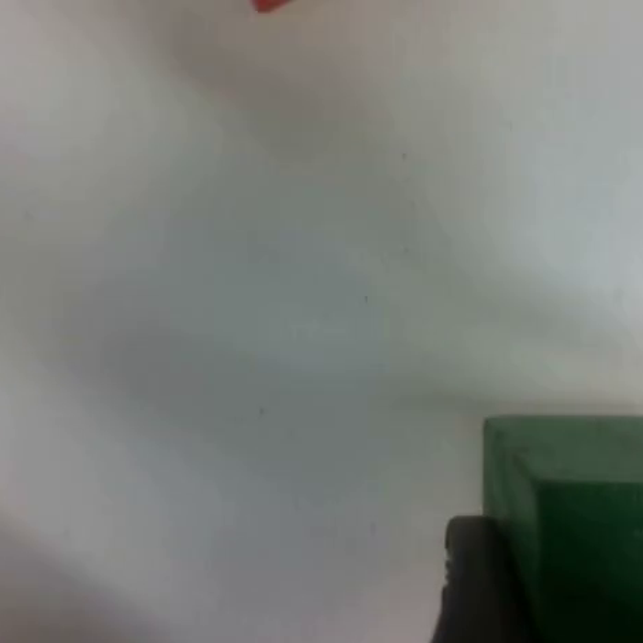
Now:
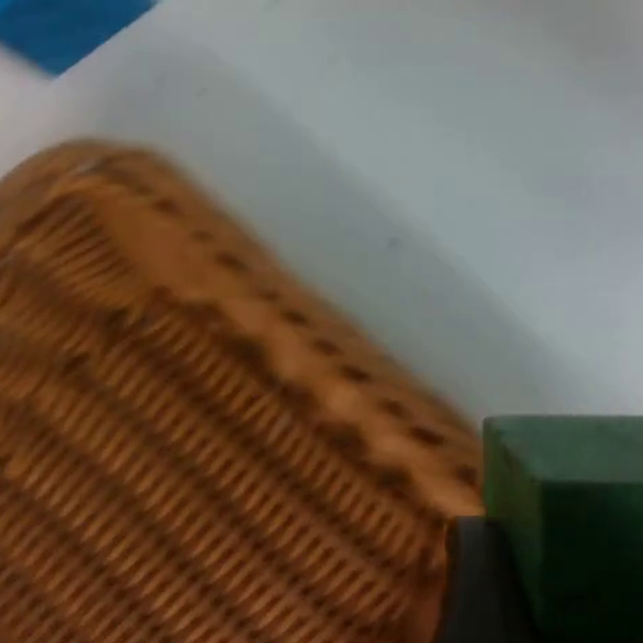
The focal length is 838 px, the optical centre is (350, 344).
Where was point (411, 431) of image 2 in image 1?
out of view
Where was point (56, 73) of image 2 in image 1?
out of view
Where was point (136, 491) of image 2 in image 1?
out of view
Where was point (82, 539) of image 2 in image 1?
out of view
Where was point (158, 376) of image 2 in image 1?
out of view
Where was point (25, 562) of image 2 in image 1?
out of view
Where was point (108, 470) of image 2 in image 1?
out of view
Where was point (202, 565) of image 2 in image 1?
out of view
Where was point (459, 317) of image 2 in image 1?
out of view
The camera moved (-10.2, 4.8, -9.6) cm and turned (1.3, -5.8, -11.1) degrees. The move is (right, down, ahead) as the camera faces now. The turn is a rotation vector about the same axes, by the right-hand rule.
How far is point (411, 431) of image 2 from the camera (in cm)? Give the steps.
Match in image 1: out of view, so can't triangulate
Depth ≈ 21.7 cm
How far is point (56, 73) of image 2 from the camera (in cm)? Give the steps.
Match in image 1: out of view, so can't triangulate
Depth ≈ 29.6 cm
